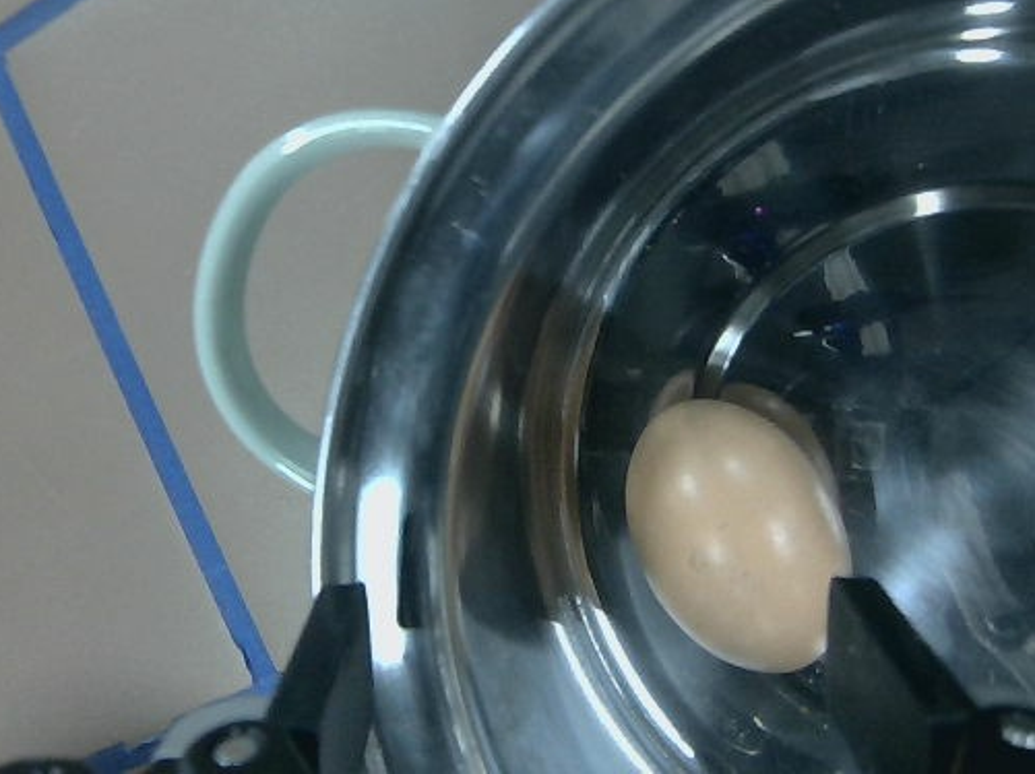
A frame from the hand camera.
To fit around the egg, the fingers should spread 56 millimetres.
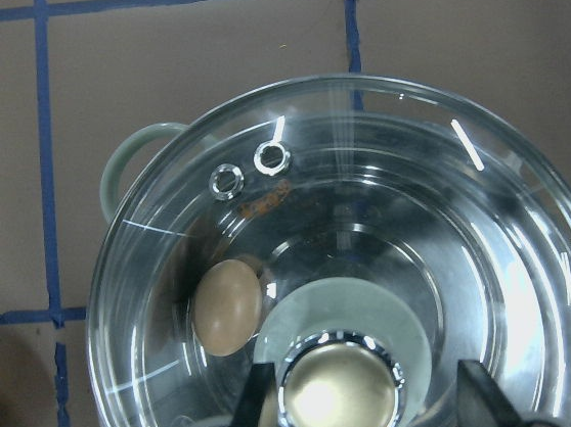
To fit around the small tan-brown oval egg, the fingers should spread 40 millimetres.
